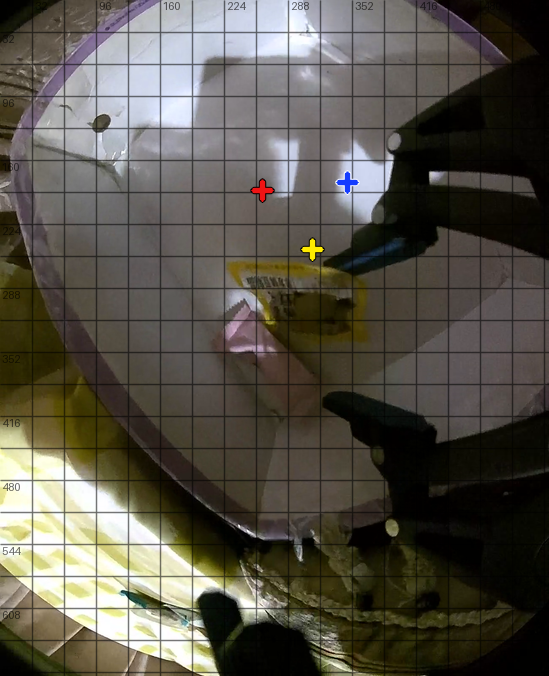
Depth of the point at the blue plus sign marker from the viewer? 0.145 meters
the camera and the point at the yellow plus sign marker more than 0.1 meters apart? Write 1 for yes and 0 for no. 1
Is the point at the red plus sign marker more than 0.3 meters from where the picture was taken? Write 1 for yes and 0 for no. 0
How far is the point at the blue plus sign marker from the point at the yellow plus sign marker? 0.054 meters
